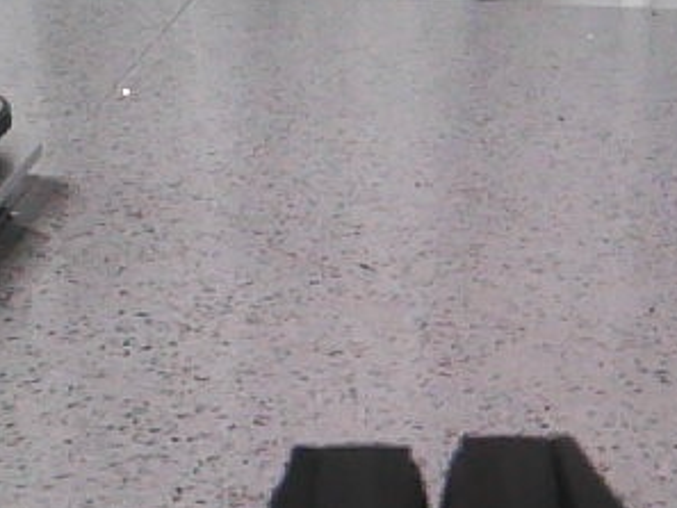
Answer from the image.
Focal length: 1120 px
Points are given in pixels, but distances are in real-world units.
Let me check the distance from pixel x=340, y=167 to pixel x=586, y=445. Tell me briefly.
The distance of pixel x=340, y=167 from pixel x=586, y=445 is about 18.6 cm.
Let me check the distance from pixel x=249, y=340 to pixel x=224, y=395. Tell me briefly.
The distance of pixel x=249, y=340 from pixel x=224, y=395 is about 2.8 cm.
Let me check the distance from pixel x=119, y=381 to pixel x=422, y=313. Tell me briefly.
The distance of pixel x=119, y=381 from pixel x=422, y=313 is about 8.9 cm.
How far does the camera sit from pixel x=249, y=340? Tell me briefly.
Pixel x=249, y=340 has a depth from the camera of 31.6 cm.
